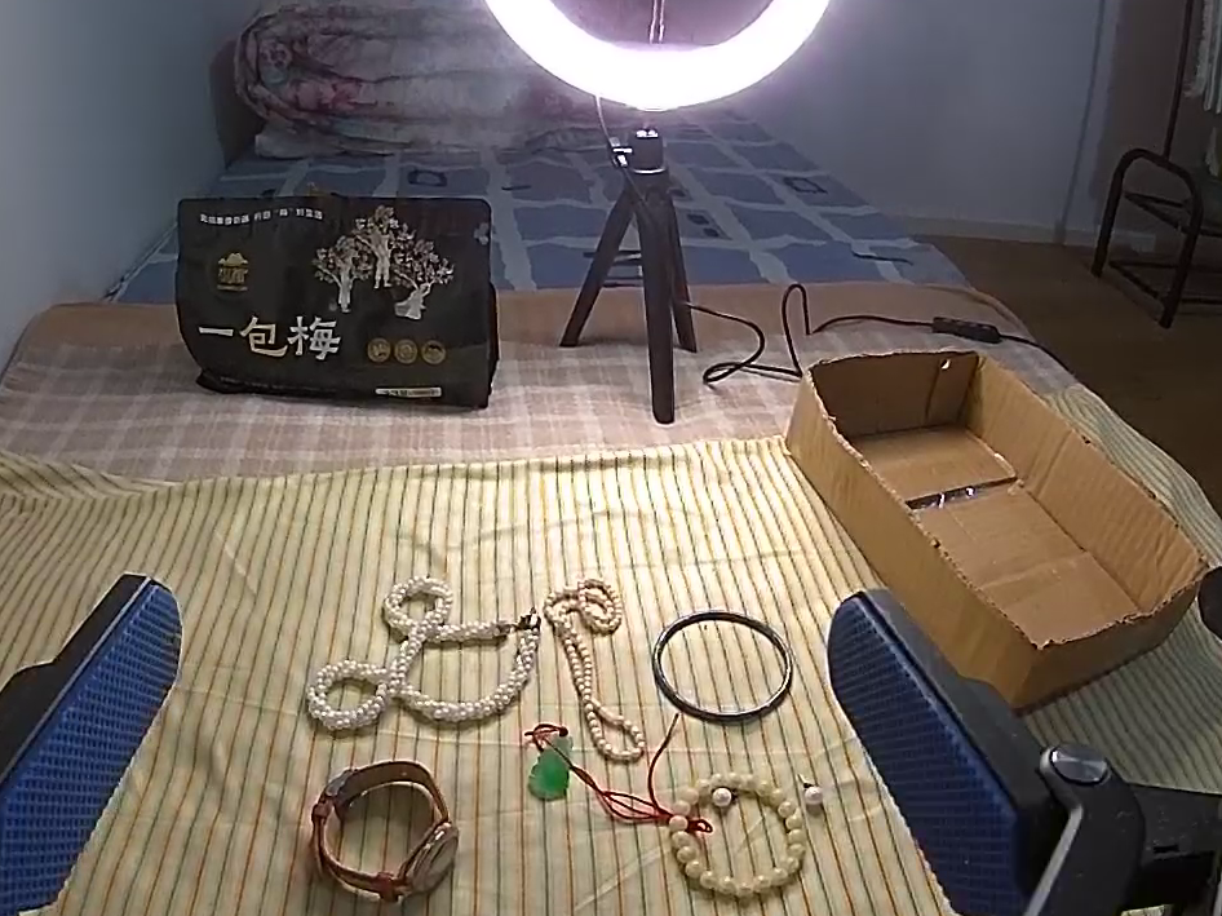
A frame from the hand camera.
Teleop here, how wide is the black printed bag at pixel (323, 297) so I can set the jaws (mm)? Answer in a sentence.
The true width of the black printed bag at pixel (323, 297) is 144mm.
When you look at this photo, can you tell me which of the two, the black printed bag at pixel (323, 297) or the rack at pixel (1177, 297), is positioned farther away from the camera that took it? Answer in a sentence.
Comparing the rack at pixel (1177, 297) and the black printed bag at pixel (323, 297), the more distant object is the rack.
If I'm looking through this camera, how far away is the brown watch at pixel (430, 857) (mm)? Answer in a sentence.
The distance from the camera to the brown watch at pixel (430, 857) comes out to 262mm.
